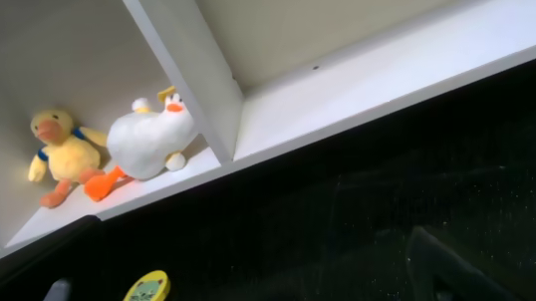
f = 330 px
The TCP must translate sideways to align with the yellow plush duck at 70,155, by twenty-seven centimetres left.
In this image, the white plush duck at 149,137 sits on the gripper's left.
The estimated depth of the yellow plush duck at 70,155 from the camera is forty-four centimetres.
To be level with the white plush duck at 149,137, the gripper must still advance twenty-two centimetres.
